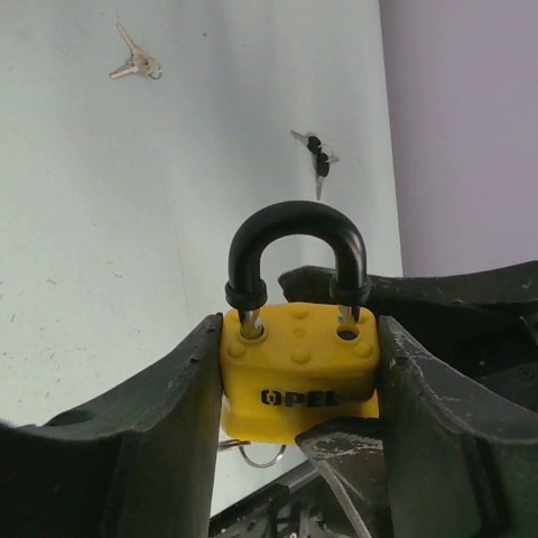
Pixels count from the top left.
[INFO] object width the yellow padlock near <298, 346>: 4.2 centimetres
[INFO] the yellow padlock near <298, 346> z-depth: 13.1 centimetres
